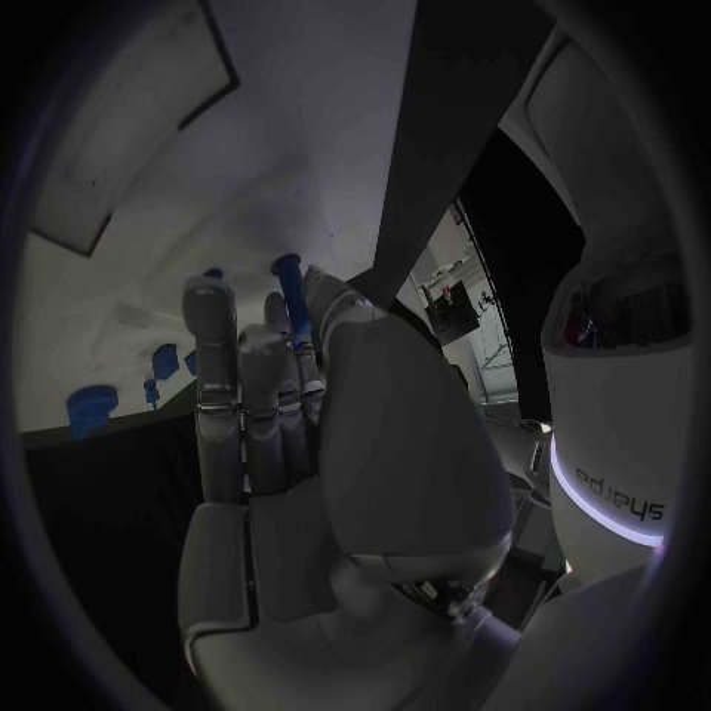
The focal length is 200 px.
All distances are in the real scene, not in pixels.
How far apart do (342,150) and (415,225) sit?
0.138m

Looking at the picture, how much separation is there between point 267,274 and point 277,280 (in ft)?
0.049

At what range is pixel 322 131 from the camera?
2.48 inches

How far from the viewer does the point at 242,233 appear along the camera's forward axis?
0.088 metres

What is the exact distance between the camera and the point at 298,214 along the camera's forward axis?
100 millimetres

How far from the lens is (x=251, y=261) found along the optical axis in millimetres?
112

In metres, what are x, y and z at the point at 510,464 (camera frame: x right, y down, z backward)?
(0.372, 0.204, -0.346)

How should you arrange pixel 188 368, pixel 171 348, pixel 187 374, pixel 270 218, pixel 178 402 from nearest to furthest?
1. pixel 270 218
2. pixel 171 348
3. pixel 188 368
4. pixel 187 374
5. pixel 178 402

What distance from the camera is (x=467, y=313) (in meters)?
1.449

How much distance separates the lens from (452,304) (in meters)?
1.529

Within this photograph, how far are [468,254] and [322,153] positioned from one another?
1.838m

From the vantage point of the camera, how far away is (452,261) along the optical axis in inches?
55.82

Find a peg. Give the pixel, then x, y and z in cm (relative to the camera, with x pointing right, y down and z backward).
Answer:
(291, 295), at (-3.7, -3.0, -12.3)

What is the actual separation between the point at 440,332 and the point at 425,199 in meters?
1.670

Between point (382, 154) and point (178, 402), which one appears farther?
point (178, 402)

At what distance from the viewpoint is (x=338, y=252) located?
0.164 m

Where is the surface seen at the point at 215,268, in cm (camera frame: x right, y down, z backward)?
(-7.8, -4.0, -9.7)

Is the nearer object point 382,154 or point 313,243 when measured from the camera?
point 382,154
